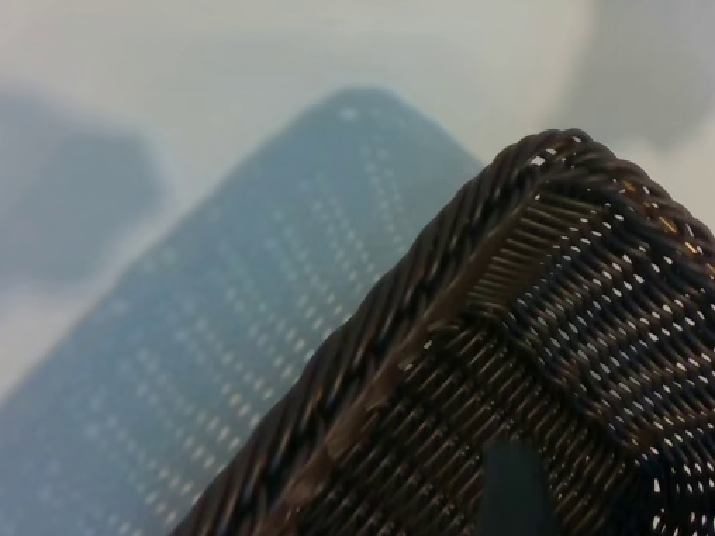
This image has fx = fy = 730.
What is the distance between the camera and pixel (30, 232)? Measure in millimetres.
about 166 mm
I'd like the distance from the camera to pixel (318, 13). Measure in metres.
about 0.201 m
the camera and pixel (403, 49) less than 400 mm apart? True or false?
true
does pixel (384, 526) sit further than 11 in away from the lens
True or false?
false
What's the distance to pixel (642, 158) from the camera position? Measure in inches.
about 9.4 in
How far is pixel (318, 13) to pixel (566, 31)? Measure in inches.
about 3.4 in
